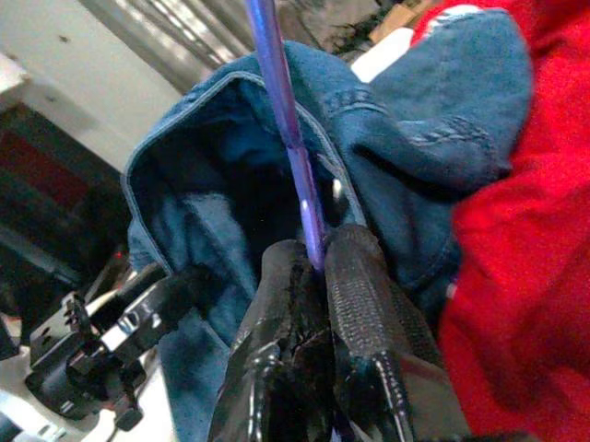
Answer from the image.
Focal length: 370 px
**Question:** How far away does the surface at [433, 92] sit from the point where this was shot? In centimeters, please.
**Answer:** 22.3 cm

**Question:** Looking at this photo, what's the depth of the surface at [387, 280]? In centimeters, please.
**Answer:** 7.1 cm

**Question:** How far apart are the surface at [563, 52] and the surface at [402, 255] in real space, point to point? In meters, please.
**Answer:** 0.132 m

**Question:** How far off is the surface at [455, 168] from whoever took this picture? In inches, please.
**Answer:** 6.7 in

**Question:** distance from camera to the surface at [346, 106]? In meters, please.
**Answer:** 0.162 m

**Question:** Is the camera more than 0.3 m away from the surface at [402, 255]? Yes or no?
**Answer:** No

